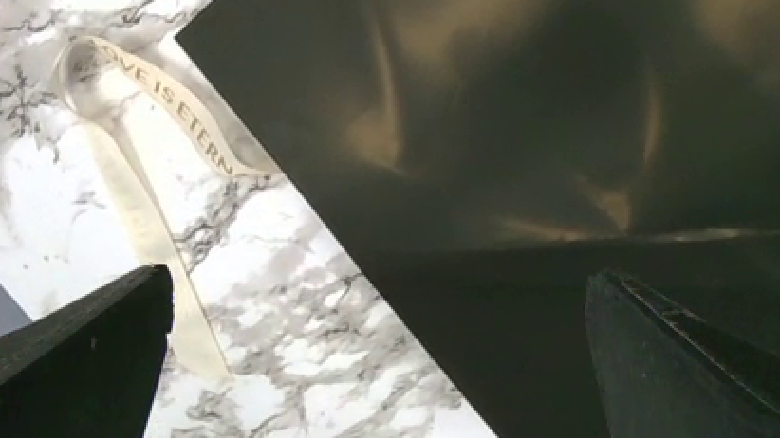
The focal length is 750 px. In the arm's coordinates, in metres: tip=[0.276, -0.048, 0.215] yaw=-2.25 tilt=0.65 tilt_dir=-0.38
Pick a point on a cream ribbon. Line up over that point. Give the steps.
Cream ribbon: at (194, 342)
Going straight down, the gripper lands at: (484, 126)
Gap right in the picture ≈ -0.163 m
Gap up in the picture ≈ -0.131 m
Picture right, in the arm's axes = (cos(yaw), sin(yaw)) = (cos(-2.25), sin(-2.25)) = (-0.628, -0.778)
Picture up, in the arm's axes = (-sin(yaw), cos(yaw)) = (0.778, -0.628)
Move = gap right × picture right + gap up × picture up = -0.163 × (-0.628, -0.778) + (-0.131) × (0.778, -0.628) = (0.000, 0.209) m
New position = tip + move = (0.276, -0.048) + (0.000, 0.209) = (0.276, 0.161) m
Distance to move = √(0.000² + 0.209²) = 0.209 m
Lined up before moving (within 0.02 m)? 0.209 ≥ 0.02, so no
